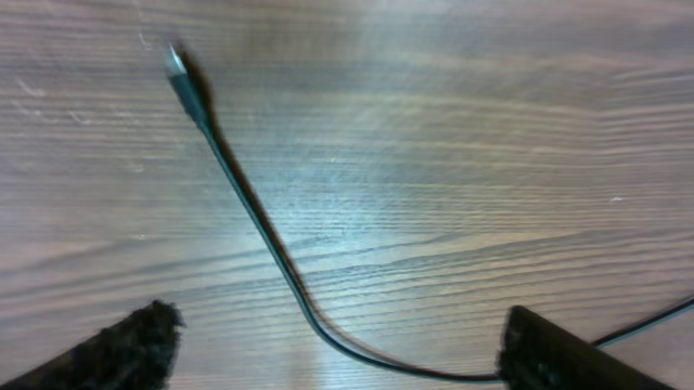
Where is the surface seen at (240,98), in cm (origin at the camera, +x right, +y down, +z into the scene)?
(-4.6, -4.2, 15.6)

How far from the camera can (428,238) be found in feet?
0.666

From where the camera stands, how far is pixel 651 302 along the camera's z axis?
0.243 metres

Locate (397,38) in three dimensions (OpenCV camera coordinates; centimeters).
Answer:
(2.3, -6.6, 14.8)

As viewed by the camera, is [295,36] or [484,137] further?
[484,137]

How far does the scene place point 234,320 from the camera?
0.741ft

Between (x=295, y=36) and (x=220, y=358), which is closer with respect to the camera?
(x=295, y=36)

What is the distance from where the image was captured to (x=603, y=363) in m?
0.064

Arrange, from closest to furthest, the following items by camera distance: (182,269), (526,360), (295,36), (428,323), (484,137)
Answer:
1. (526,360)
2. (295,36)
3. (484,137)
4. (182,269)
5. (428,323)

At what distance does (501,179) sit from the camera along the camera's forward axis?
7.32 inches

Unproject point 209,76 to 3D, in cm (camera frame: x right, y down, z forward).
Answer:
(-5.8, -5.0, 15.1)

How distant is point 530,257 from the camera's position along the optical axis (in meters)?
0.215

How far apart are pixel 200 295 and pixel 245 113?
0.393ft

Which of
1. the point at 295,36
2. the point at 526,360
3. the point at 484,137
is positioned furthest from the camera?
the point at 484,137

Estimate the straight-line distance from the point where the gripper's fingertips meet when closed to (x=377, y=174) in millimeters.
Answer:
98

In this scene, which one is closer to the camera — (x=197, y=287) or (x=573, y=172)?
(x=573, y=172)

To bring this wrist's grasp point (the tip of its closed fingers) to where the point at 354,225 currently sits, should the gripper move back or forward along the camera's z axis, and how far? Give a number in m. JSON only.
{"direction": "forward", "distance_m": 0.100}

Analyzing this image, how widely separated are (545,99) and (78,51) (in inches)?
8.10

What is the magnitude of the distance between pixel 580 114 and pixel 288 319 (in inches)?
7.94

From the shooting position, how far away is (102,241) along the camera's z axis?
189mm

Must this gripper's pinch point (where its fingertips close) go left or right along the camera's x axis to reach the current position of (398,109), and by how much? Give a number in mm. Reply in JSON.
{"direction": "right", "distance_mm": 26}

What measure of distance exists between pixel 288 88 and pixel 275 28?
2.4cm

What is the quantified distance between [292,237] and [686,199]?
227mm

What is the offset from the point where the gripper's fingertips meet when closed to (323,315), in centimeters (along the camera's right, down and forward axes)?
(-1.3, 4.5, 13.4)

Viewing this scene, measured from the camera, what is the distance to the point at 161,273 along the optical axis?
0.202 metres

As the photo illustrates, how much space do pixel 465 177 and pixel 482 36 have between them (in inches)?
2.68

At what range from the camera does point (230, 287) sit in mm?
211
